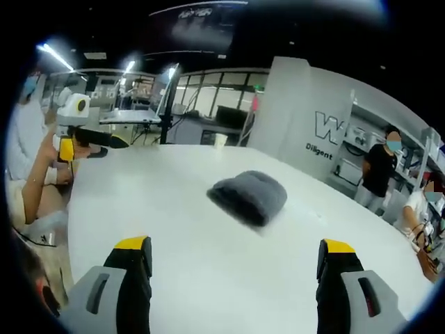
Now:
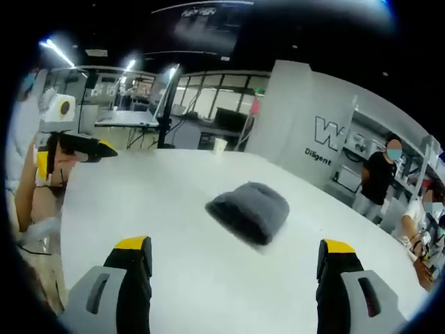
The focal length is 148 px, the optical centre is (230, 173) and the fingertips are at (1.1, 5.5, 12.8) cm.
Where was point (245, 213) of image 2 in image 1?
[242, 195]
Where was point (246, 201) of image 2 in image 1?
[244, 185]
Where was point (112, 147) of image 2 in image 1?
[124, 140]
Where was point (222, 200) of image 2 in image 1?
[221, 185]
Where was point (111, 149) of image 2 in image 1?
[123, 142]
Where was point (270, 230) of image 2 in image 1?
[266, 211]
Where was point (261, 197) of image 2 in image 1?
[258, 182]
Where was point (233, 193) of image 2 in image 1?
[233, 179]
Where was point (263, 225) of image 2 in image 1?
[259, 206]
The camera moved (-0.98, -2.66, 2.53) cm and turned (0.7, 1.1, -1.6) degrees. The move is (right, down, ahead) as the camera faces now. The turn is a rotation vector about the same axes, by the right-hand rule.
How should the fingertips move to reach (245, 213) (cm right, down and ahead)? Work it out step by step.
Match in image 1: (242, 195)
Lens distortion: small
With the camera's turn undone = (242, 195) rotated by (-0.7, -1.1, 1.6) degrees = (239, 197)
Disparity in y = 197 - 213 = -16 px
Pixels from centre = 197 - 173 = 24 px
Depth = (focal length × move down - pixels from centre × move ahead) / disparity = (148 × (-2.66) - 24 × 2.53) / (-16) = (-393.68 - 60.72) / (-16) = -454.4 / (-16) = 28.4 cm
Right of the camera ≈ 3.0 cm
Down from the camera ≈ 7.9 cm
Offset = (right, down, depth) - fingertips = (3.0, 7.9, 28.4) - (1.1, 5.5, 12.8) = (1.9, 2.4, 15.6) cm
Between the fingers? no
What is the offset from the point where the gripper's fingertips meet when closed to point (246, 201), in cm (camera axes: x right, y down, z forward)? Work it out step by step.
Match in image 1: (244, 185)
Lens distortion: small
With the camera's turn undone = (244, 185) rotated by (-0.7, -1.1, 1.6) degrees = (241, 187)
Disparity in y = 187 - 201 = -14 px
Pixels from centre = 187 - 173 = 14 px
Depth = (focal length × move down - pixels from centre × move ahead) / disparity = (148 × (-2.66) - 14 × 2.53) / (-14) = (-393.68 - 35.42) / (-14) = -429.1 / (-14) = 30.7 cm
Right of the camera = (x - centre x) × depth / focal length = (246 - 230) × 30.7 / 148 = 3.3 cm
Down from the camera = (y - centre y) × depth / focal length = (201 - 173) × 30.7 / 148 = 5.8 cm
Offset = (right, down, depth) - fingertips = (3.3, 5.8, 30.7) - (1.1, 5.5, 12.8) = (2.2, 0.3, 17.9) cm
Between the fingers? no
